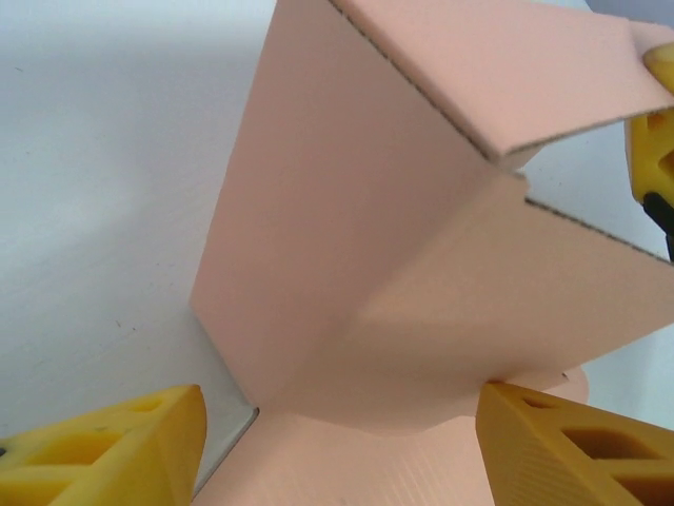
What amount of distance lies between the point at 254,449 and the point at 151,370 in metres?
0.040

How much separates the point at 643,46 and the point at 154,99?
149 mm

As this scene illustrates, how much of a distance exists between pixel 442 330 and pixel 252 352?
47mm

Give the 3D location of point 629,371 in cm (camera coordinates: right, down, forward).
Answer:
(18.2, 7.3, 25.1)

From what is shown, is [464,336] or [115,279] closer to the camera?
[464,336]

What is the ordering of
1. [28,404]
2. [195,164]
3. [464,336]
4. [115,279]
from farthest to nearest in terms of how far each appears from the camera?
[195,164] > [115,279] > [28,404] > [464,336]

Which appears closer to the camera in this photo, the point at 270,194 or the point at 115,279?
the point at 270,194

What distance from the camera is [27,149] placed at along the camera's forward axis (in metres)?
0.122

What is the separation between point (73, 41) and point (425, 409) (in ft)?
0.540

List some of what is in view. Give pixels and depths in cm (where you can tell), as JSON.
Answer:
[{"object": "paper box", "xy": [348, 264]}, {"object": "table", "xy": [95, 158], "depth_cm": 13.2}]

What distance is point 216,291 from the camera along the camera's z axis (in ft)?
0.345

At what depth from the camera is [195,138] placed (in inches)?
6.04

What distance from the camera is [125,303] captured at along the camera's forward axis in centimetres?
12.2

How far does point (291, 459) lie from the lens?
0.131m

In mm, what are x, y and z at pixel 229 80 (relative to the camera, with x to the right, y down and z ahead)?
(-43, -72, 171)

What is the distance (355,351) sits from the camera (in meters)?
0.074

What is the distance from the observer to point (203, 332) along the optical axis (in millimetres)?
131

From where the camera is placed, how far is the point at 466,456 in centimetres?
16.6
